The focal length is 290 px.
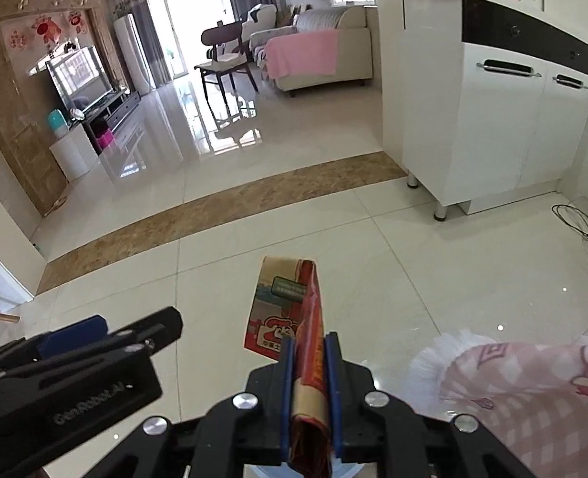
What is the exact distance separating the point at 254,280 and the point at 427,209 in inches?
28.45

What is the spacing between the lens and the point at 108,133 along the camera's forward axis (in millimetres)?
2658

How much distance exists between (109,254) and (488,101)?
5.452 feet

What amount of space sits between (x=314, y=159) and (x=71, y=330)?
4.688ft

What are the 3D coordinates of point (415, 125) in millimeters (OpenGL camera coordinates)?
(448, 440, -985)

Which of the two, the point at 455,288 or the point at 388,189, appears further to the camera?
the point at 388,189

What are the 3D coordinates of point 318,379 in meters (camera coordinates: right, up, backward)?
(0.008, -0.045, -0.087)

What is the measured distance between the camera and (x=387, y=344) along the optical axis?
73.9cm

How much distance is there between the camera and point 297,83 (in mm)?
2178

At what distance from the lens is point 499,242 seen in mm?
914

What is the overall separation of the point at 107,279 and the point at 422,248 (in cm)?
129.6

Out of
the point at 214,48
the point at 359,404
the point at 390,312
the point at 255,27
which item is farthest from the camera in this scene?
the point at 255,27

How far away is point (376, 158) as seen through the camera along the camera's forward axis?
1.405 m

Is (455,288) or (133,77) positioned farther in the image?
(133,77)

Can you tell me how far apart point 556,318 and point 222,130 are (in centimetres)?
220.4

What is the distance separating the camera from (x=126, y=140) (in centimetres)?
252.3

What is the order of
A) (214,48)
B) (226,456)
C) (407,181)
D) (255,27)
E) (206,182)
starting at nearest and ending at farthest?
(226,456) < (407,181) < (206,182) < (214,48) < (255,27)

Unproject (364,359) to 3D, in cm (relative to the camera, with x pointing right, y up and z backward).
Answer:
(18.8, -31.9, -71.9)

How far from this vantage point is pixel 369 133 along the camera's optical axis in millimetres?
1616

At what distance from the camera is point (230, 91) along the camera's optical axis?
9.022 ft

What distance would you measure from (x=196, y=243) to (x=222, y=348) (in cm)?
50.0

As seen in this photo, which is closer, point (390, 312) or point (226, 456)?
point (226, 456)

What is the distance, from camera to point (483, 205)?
1.015 meters
